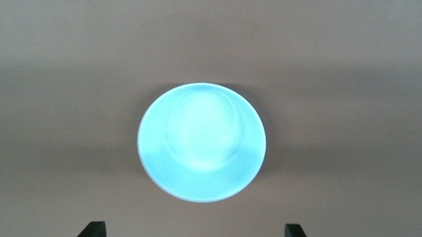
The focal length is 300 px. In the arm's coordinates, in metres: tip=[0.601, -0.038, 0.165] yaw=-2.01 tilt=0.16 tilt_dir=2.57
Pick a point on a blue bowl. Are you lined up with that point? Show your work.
Blue bowl: at (201, 141)
Where the gripper would land: (209, 134)
Error right in the image ~ -0.007 m
Error up in the image ~ -0.008 m
Image right, in the arm's axes = (cos(yaw), sin(yaw)) = (cos(-2.01), sin(-2.01)) = (-0.425, -0.905)
Image up, in the arm's axes = (-sin(yaw), cos(yaw)) = (0.905, -0.425)
Move = error right * image right + error up * image up = -0.007 * (-0.425, -0.905) + (-0.008) * (0.905, -0.425) = (-0.004, 0.010) m
Target = tip + move = (0.601, -0.038) + (-0.004, 0.010) = (0.597, -0.028) m
Length of the move = sqrt((-0.004)**2 + 0.010**2) = 0.011 m
Lined up (within 0.02 m)? 0.011 < 0.02, so yes
